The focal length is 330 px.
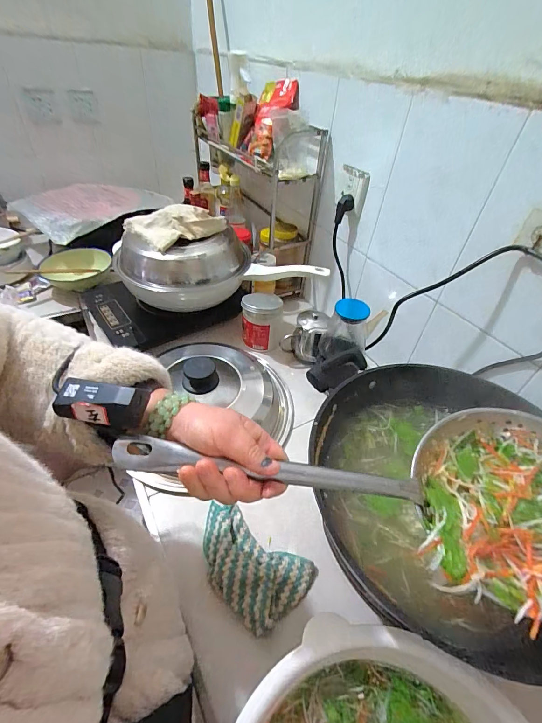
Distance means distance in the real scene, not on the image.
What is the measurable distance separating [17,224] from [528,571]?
1.65 m

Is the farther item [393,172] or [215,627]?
[393,172]

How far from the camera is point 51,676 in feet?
0.50

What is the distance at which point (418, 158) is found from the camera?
1.988 feet

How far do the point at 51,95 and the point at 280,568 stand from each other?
1.51 meters

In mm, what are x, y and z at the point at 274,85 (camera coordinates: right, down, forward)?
(8, -719, 865)

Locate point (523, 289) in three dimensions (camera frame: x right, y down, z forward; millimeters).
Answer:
(377, -108, 497)

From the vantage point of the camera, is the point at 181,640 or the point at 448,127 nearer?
the point at 181,640

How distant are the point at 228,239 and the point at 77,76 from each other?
83.3cm

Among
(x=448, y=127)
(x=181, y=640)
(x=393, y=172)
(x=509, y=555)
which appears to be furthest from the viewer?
(x=393, y=172)

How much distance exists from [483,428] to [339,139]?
68.0cm

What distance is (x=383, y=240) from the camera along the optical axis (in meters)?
0.72

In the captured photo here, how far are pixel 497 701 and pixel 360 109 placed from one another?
88.7 cm

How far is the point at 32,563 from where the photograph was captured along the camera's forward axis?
17.2 centimetres

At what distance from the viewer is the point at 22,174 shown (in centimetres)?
113.2

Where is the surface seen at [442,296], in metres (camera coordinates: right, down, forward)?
(0.318, -0.120, 0.615)

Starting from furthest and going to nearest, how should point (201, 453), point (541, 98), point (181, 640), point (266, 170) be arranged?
point (266, 170), point (541, 98), point (181, 640), point (201, 453)

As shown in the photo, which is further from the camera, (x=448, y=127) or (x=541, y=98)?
(x=448, y=127)

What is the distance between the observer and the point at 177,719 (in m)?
0.27

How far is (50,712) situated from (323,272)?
0.77 metres

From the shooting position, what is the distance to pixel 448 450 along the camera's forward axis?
0.36 meters

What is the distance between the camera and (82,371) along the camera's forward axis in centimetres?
30.1

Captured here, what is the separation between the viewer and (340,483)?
0.994 ft
